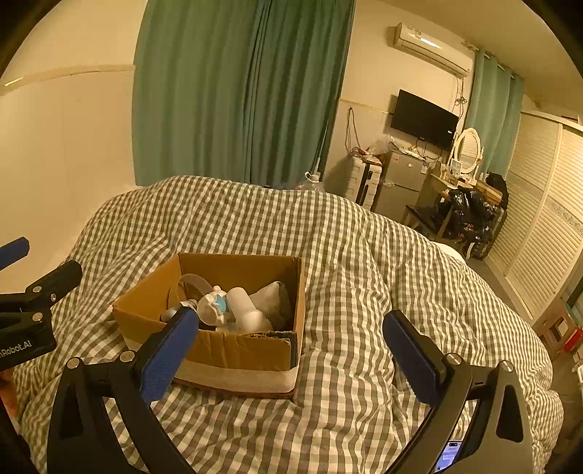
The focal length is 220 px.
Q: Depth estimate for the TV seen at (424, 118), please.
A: about 172 centimetres
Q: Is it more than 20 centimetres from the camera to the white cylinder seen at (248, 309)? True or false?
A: true
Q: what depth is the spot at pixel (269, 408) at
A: about 20 centimetres
